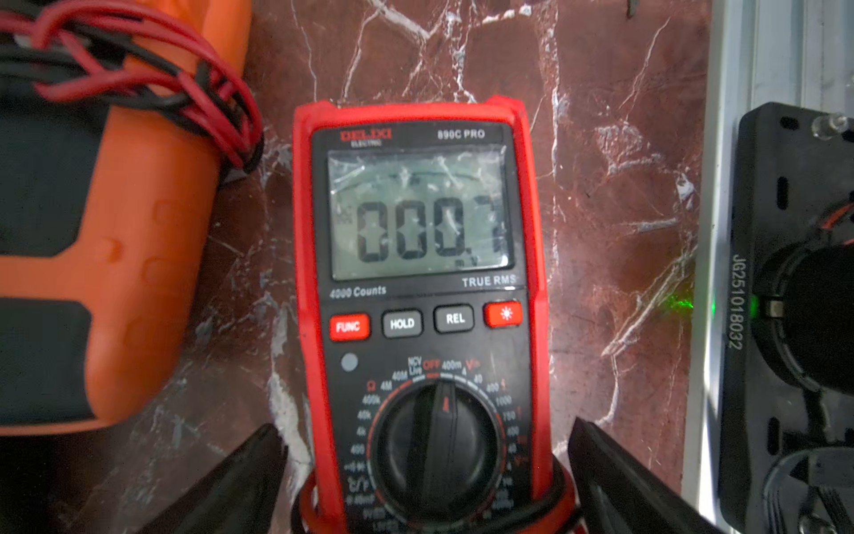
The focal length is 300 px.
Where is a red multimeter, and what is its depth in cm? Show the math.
Location: (422, 271)
Edge pixels: (299, 319), (547, 314)
Apparent span = √((547 - 299)² + (319 - 314)²) = 248 px
True span ≈ 7.2 cm
Distance = focal length · true span / apparent span = 300 · 7.2 / 248 = 8.7 cm
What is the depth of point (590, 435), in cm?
8.4
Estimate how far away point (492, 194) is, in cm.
9.3
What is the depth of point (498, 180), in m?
0.09
